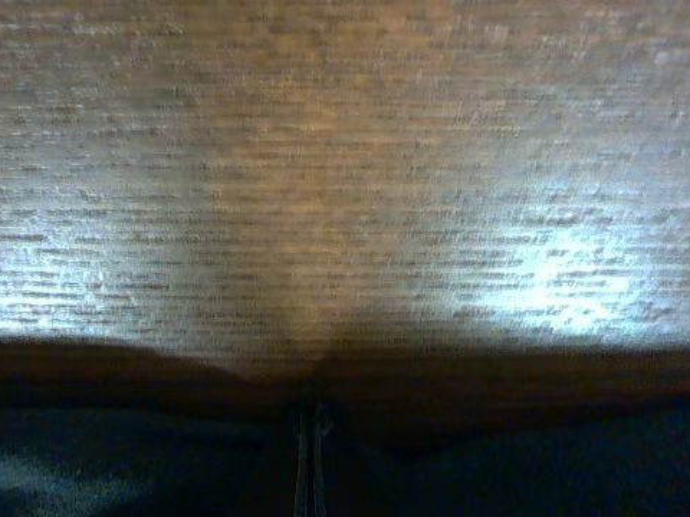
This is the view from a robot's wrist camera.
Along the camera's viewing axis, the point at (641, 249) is 79 millimetres out.
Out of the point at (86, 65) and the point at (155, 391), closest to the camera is the point at (86, 65).
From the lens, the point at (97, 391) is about 95 millimetres away.
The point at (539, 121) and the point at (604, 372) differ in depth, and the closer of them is the point at (539, 121).
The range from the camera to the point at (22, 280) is 80 millimetres.
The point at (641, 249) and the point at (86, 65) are 90 millimetres apart.
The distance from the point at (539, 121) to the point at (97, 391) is 97 millimetres.
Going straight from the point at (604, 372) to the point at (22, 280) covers 111 millimetres.
